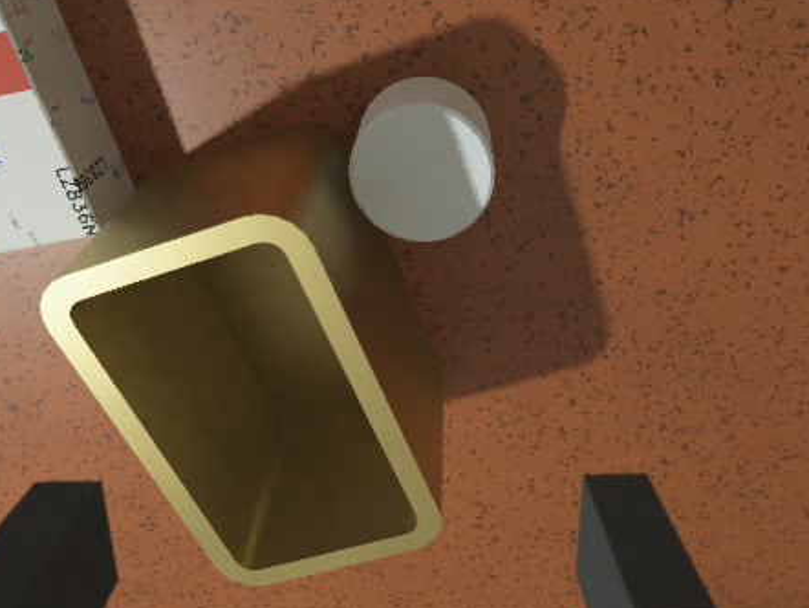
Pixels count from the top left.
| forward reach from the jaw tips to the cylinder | 141 millimetres |
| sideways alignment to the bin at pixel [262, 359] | left 51 millimetres |
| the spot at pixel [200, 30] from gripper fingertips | 192 millimetres |
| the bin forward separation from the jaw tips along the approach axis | 190 millimetres |
